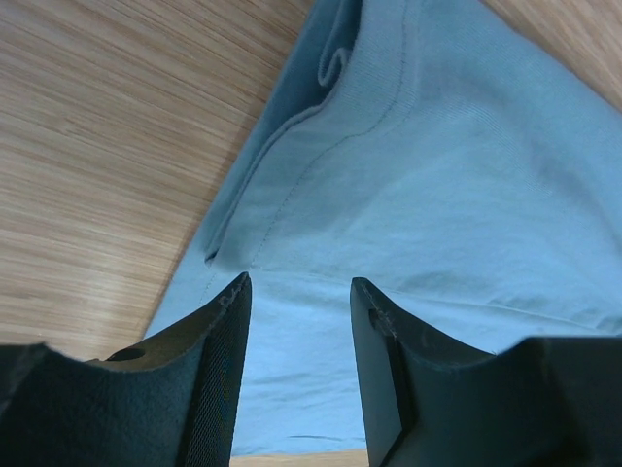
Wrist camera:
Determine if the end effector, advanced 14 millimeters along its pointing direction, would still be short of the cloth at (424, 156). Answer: yes
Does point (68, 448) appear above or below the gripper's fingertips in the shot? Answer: below
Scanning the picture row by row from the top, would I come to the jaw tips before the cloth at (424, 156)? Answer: no
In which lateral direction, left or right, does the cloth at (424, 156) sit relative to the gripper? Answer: right
